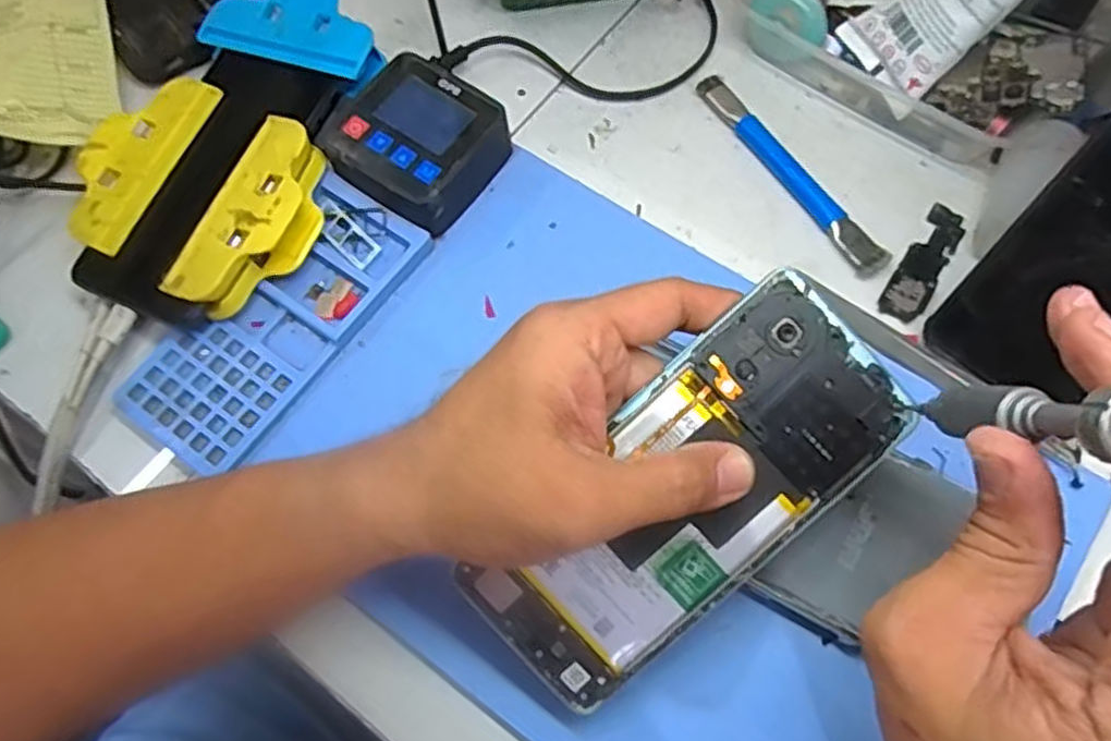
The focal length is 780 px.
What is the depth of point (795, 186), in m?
0.39
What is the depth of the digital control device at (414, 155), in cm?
38.9
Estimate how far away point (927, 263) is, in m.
0.37
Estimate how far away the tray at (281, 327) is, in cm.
36.4
